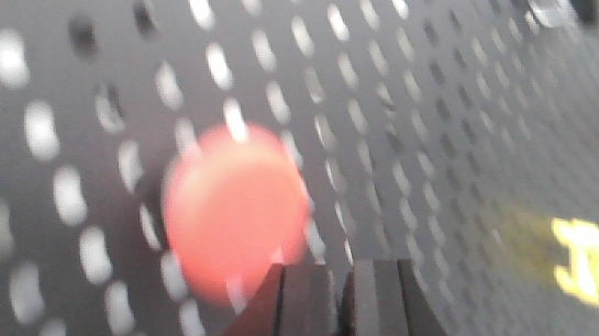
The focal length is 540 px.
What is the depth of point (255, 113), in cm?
16.4
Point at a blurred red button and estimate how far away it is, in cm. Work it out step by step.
Position in the image: (233, 211)
Edges: (176, 258), (294, 161)
Span in the image = √((294 - 176)² + (258 - 161)²) = 153 px
True span ≈ 4.1 cm
Depth = focal length × true span / span in the image = 540 × 4.1 / 153 = 14.5 cm
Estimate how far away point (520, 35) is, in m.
0.26
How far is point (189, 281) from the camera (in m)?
0.16
